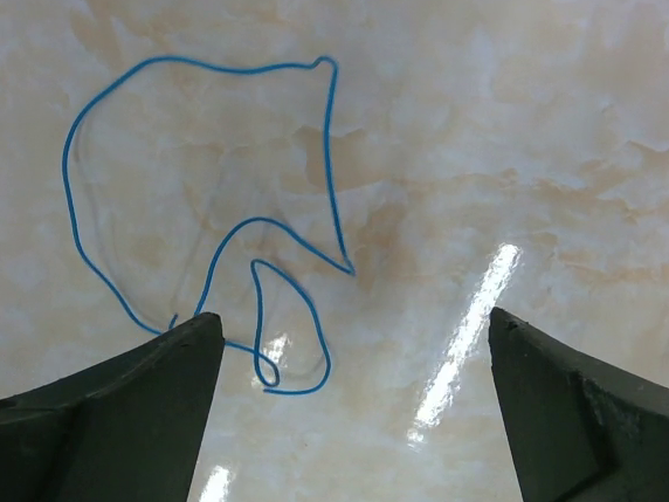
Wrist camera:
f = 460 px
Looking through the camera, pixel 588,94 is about 201 millimetres away.
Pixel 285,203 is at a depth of 211 millimetres.
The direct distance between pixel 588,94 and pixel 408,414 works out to 173 millimetres.
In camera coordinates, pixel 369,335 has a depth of 221 millimetres.
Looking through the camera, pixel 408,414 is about 228 millimetres away.
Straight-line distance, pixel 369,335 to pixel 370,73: 120 millimetres.
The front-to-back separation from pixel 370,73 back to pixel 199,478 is 36 millimetres.
